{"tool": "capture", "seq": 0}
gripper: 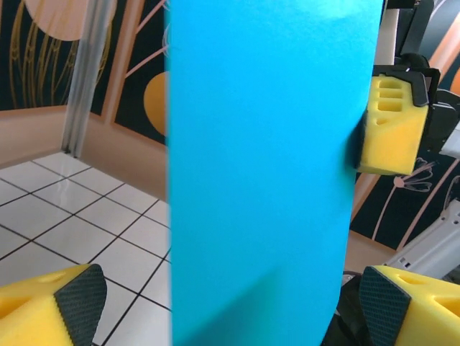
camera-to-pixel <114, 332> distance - 0.386 m.
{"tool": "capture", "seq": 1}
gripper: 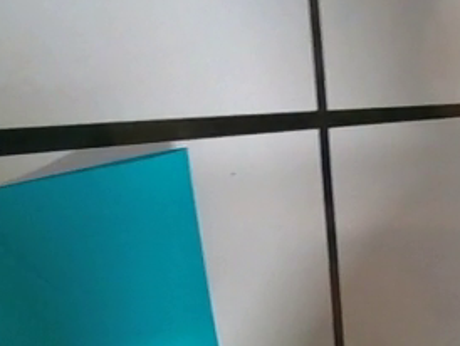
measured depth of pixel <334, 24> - 0.157 m.
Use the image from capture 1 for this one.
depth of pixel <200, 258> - 0.125 m.
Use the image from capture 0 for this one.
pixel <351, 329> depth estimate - 0.427 m.
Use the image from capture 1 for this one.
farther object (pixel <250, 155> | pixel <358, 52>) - Pixel <358, 52>.
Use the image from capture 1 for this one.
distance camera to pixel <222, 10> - 0.132 m.
